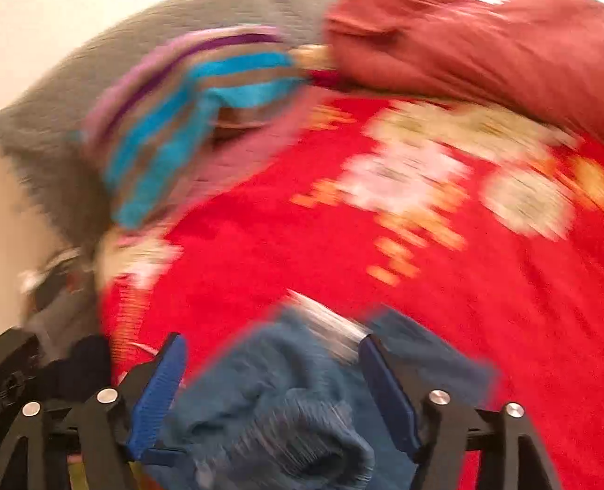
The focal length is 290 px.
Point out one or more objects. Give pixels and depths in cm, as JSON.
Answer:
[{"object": "grey pillow", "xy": [89, 74], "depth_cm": 57.5}]

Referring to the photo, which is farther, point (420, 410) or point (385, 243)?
point (385, 243)

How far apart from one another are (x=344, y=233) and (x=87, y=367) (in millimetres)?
417

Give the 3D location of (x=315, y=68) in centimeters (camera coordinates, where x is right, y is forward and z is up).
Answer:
(5.1, 71.3, 50.5)

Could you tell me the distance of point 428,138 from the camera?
15.39 inches

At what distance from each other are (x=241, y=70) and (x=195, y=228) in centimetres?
39.0

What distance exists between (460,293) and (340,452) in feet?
0.56

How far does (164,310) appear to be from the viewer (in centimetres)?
34.5

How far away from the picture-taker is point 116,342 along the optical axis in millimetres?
332

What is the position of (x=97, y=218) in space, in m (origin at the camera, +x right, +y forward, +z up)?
(-0.615, 0.712, 0.092)

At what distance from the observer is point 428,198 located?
308mm

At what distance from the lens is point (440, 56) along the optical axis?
16.45 inches

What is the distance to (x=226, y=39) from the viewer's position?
0.56 m

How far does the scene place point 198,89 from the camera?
50.2 cm

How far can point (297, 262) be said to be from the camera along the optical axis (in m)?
0.32

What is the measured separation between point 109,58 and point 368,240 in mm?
919

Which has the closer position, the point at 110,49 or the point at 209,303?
the point at 209,303

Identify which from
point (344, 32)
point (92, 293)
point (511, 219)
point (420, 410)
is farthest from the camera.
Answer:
point (92, 293)
